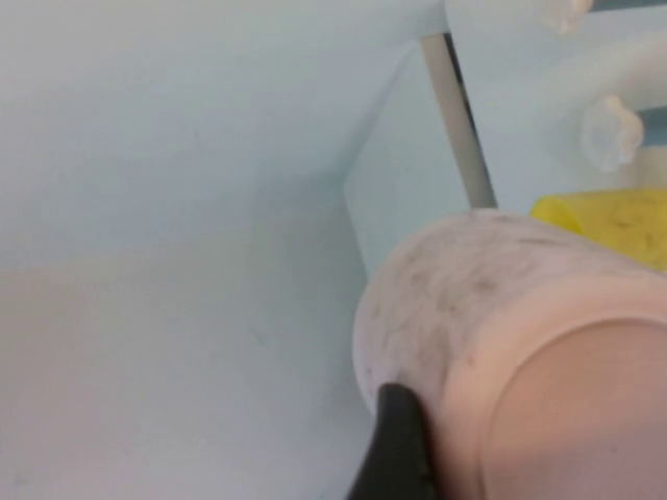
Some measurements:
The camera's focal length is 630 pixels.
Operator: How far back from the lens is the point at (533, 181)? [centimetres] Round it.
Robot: 59 centimeters
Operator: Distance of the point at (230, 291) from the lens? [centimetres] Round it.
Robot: 136 centimeters
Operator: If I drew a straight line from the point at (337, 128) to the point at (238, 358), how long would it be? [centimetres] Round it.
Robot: 58 centimeters
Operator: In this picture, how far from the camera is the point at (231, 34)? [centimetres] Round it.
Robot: 68 centimeters
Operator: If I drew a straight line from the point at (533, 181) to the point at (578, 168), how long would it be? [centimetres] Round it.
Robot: 8 centimeters
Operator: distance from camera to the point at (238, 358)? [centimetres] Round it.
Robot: 135 centimeters
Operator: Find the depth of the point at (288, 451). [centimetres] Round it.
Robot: 136 centimeters
